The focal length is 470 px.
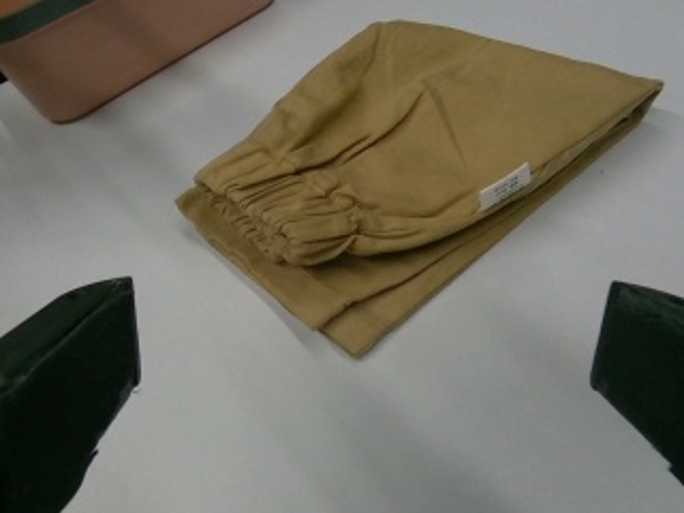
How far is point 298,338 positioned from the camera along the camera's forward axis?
21.9 centimetres

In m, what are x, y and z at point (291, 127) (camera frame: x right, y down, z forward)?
(-0.028, -0.072, 0.257)

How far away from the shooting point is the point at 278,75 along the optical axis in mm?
367

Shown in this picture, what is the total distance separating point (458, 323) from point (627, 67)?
0.214 m

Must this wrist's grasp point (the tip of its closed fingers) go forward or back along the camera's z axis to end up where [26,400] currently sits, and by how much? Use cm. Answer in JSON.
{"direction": "back", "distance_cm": 6.1}

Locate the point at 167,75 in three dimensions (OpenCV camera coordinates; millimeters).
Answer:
(-153, -159, 400)

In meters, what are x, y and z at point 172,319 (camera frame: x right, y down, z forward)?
(-0.089, 0.033, 0.238)

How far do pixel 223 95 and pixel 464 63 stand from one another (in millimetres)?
184

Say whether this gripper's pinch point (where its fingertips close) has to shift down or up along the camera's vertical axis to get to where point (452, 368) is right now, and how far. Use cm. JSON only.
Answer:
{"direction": "down", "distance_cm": 4.1}

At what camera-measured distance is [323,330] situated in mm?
212

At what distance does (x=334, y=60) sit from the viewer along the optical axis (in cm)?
29.1

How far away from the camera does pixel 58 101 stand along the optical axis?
1.183ft

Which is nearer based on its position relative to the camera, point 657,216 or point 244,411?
point 244,411

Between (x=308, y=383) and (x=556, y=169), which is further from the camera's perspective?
(x=556, y=169)

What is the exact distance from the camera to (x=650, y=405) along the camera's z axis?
8.1 cm

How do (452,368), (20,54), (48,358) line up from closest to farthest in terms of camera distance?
(48,358), (452,368), (20,54)

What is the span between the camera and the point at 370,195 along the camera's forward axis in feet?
0.763

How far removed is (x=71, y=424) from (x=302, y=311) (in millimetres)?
154

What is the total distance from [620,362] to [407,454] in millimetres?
113

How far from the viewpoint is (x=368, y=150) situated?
0.261 m

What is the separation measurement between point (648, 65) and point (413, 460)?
0.919ft

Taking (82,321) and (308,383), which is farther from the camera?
(308,383)

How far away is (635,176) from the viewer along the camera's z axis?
9.59 inches

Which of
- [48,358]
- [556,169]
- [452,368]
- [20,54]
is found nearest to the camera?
[48,358]

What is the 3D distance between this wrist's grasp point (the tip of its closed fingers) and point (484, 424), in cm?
10.4

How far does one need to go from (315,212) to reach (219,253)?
0.242 ft

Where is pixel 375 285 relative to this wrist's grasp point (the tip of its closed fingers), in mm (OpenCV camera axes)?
(12, 7, 107)
